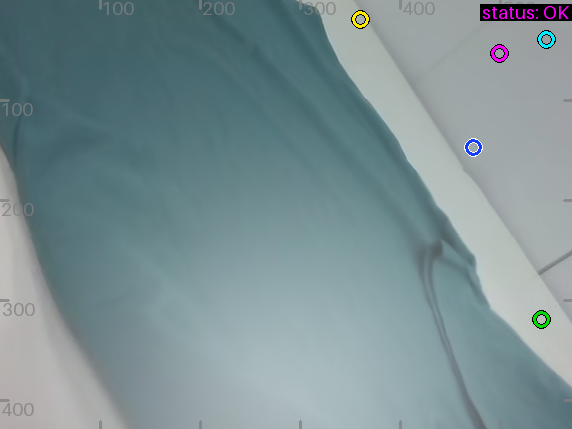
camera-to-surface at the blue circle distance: 1.071 m
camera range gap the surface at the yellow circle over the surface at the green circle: 0.365 m
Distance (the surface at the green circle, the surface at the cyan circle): 0.461 m
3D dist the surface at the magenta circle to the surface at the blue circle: 0.154 m
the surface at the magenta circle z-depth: 1.074 m
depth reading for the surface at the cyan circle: 1.034 m
